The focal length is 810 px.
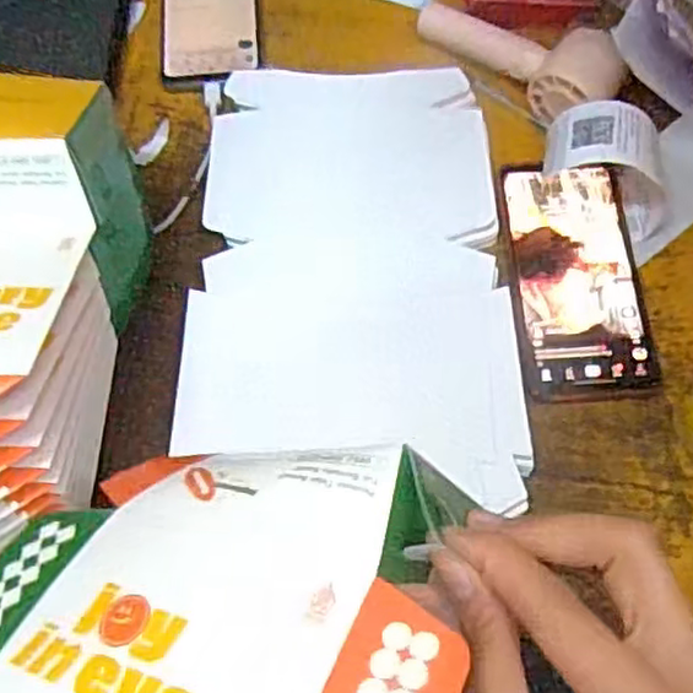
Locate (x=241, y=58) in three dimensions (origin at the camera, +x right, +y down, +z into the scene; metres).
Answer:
(-0.078, -0.213, 0.593)

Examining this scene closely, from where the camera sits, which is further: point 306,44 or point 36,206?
point 306,44

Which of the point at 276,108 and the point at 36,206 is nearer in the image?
the point at 36,206

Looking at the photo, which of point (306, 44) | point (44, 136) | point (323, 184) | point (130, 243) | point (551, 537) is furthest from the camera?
point (306, 44)

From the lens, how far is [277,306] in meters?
0.512

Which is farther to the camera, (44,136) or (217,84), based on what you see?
(217,84)

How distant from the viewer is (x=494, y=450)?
0.462m

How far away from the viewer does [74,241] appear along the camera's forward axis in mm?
420

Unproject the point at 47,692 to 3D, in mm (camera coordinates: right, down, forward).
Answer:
(-90, 104, 246)

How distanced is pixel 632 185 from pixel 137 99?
0.352 metres

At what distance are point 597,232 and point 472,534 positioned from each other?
1.052 ft

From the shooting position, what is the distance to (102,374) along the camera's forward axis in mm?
463

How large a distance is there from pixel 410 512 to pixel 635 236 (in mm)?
337

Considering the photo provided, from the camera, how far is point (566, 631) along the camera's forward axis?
0.769ft

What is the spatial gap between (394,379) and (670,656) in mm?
276

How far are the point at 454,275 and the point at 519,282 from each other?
0.134 feet

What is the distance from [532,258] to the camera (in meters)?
0.517

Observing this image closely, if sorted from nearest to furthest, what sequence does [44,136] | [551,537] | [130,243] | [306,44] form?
[551,537]
[44,136]
[130,243]
[306,44]

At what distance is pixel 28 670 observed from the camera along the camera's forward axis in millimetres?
253

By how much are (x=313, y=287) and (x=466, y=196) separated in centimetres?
11.9

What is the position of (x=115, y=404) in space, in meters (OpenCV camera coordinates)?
(-0.141, 0.035, 0.496)

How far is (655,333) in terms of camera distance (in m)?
0.505

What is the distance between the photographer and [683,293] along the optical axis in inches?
20.13
